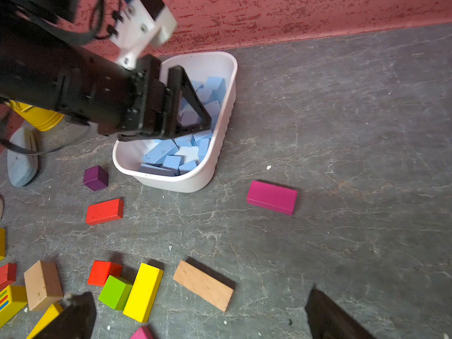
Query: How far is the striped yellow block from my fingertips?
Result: Approx. 37.8 centimeters
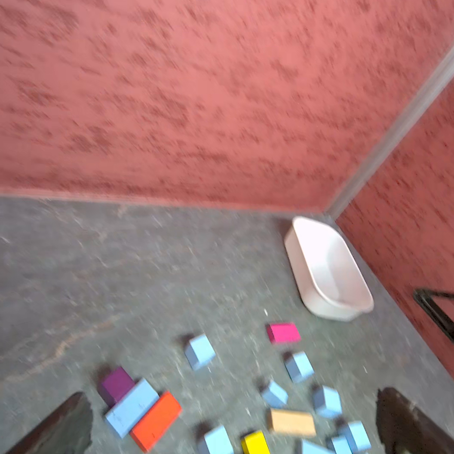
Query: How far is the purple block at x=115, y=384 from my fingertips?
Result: Approx. 31.7 centimeters
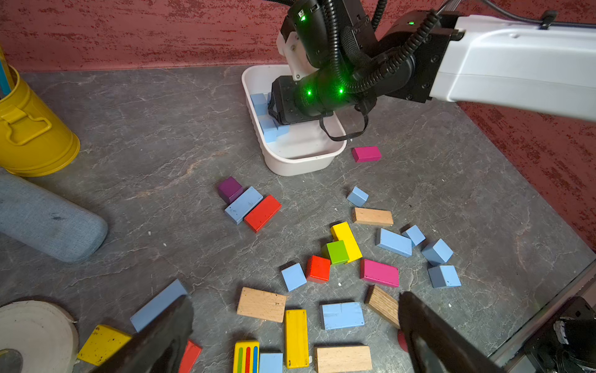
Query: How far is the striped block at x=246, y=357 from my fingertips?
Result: Approx. 20.8 centimeters
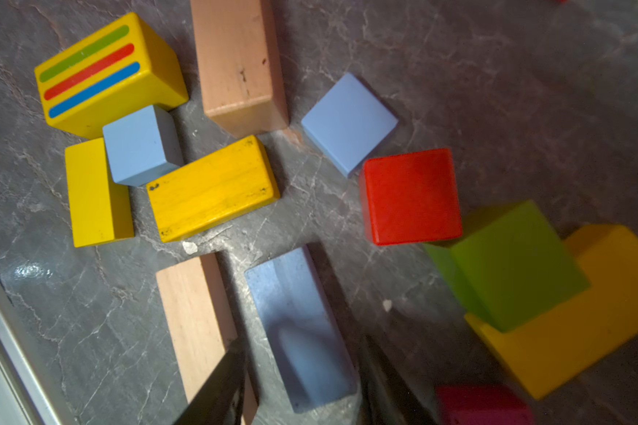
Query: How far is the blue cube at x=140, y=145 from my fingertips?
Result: Approx. 11.6 centimeters
